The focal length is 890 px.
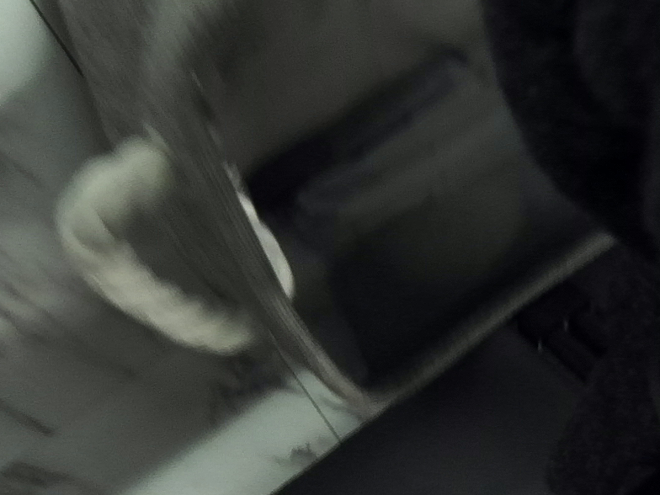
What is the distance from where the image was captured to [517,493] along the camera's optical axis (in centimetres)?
50.8

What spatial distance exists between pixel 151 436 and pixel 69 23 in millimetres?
232

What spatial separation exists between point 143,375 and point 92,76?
178 millimetres

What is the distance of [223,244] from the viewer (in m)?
0.260

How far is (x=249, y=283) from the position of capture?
0.270 meters

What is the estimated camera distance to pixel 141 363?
0.422 metres

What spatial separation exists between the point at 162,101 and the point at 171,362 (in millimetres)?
228

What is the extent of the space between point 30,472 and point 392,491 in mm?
212

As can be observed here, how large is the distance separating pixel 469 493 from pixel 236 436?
0.143 metres

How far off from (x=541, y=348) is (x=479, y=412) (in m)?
0.058

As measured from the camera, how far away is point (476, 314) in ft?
1.137

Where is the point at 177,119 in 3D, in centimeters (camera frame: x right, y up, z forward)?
(-3.7, 3.1, 22.4)

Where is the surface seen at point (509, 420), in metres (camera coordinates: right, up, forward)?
(0.111, -0.107, 0.534)

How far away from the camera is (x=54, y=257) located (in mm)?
365

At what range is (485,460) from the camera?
0.526 metres

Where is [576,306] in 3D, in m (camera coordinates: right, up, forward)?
(0.160, -0.038, 0.559)

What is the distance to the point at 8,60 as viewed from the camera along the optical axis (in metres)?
0.312

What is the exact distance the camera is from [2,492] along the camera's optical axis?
423 millimetres
